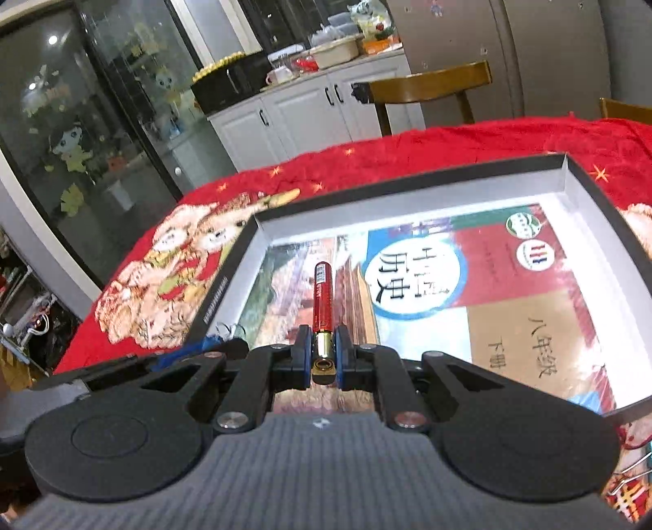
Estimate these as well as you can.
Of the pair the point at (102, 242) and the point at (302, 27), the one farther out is the point at (302, 27).
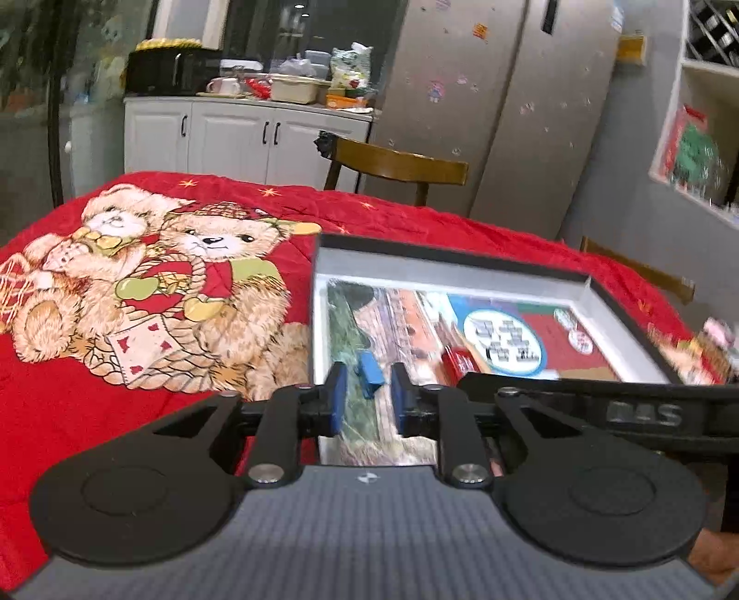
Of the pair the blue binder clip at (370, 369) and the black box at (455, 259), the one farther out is the black box.
